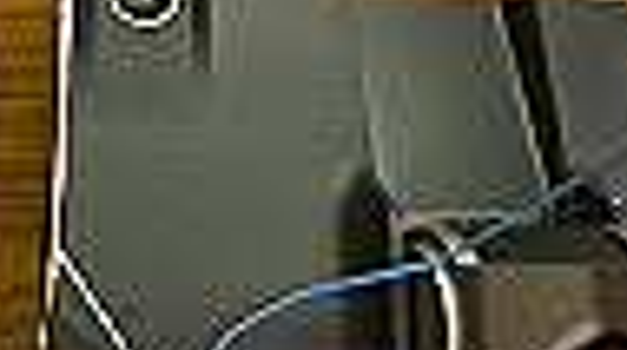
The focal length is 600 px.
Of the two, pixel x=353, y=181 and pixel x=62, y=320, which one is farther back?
pixel x=353, y=181
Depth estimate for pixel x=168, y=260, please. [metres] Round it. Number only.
0.41
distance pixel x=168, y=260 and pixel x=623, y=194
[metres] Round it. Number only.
0.41
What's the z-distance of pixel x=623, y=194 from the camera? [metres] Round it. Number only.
0.55
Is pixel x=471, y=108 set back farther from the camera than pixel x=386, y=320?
Yes
